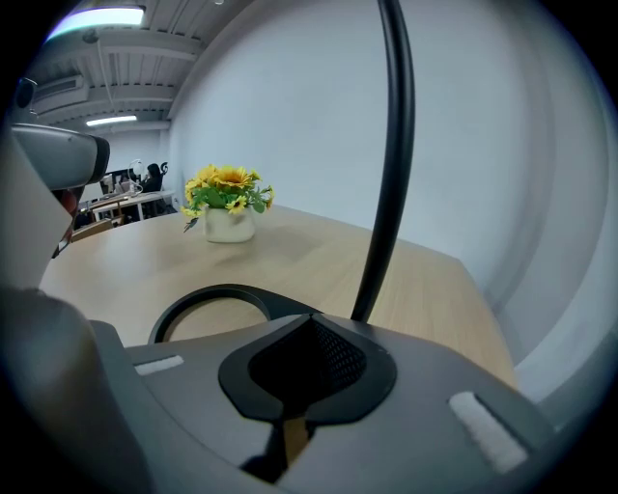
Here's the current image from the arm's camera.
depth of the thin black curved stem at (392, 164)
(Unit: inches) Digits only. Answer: 1.9
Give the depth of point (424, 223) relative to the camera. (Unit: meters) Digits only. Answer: 0.414
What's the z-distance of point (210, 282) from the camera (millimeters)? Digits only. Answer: 199
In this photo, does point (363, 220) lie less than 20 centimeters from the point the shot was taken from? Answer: no
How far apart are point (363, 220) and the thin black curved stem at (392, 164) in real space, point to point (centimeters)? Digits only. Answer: 52.4
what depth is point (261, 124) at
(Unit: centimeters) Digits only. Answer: 67.8
